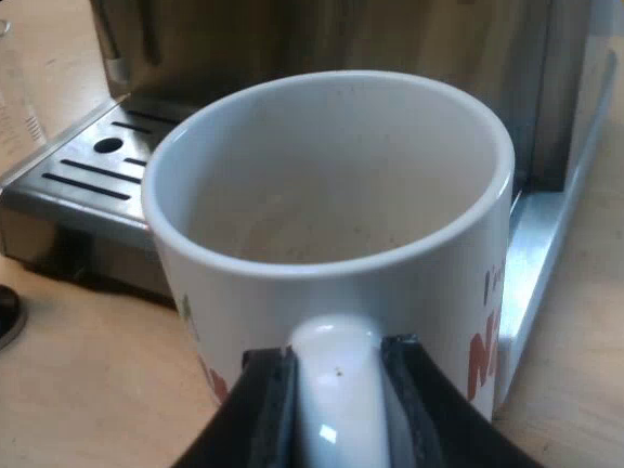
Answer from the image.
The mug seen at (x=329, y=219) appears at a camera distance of 0.202 meters.
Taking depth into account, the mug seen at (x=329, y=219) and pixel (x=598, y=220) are 0.276 meters apart.
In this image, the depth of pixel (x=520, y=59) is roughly 0.327 meters.
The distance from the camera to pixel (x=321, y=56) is 0.377 meters.
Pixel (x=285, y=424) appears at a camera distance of 0.092 meters.
